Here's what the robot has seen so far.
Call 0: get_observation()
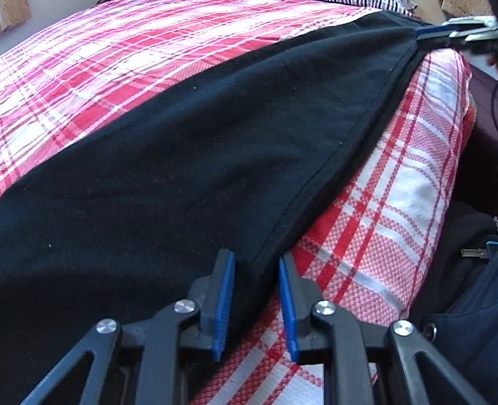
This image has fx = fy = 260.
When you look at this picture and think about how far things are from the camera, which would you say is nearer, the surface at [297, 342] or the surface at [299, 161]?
The surface at [297, 342].
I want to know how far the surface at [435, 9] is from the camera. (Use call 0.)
Approx. 60.1 cm.
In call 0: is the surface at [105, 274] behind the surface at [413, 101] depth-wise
No.
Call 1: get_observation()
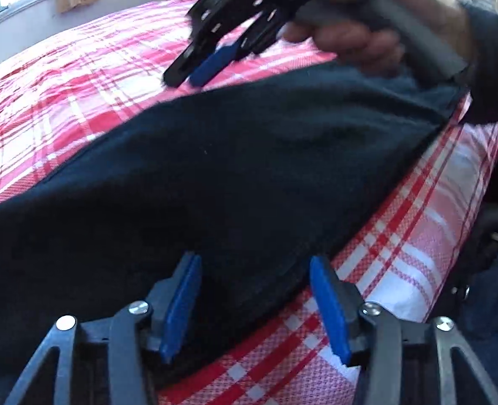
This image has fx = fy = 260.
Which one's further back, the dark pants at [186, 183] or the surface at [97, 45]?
The surface at [97, 45].
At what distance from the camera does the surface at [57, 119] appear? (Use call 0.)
Approx. 20.1 cm.
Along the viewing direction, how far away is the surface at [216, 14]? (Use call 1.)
Approx. 12.5 cm.
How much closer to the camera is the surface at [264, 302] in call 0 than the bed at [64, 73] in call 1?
20.1 cm.
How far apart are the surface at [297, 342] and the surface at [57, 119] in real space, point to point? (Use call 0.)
Approx. 27.7 cm.
